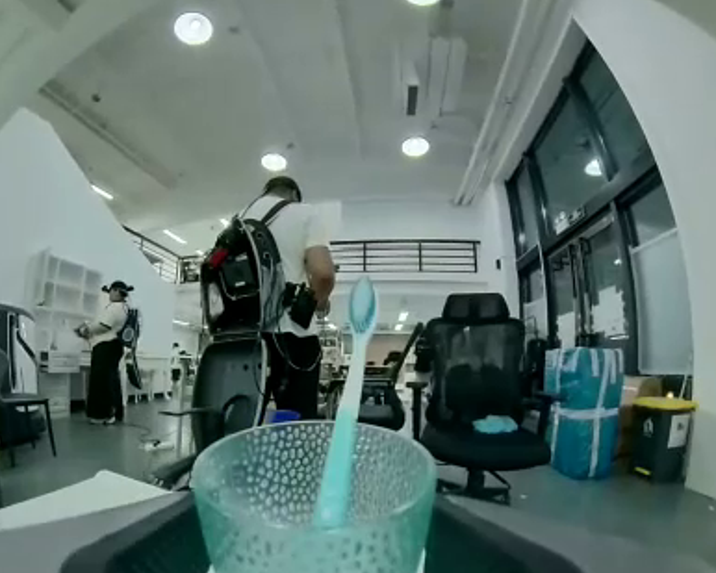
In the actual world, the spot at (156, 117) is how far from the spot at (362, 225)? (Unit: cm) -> I get 490.9cm.
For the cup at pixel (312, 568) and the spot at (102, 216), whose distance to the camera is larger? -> The spot at (102, 216).
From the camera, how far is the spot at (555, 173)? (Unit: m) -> Depth: 3.883m.
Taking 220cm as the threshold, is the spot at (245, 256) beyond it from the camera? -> Nope.
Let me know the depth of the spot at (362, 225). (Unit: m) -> Roughly 6.656m.
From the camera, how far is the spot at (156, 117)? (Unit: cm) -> Close to 459.2cm.
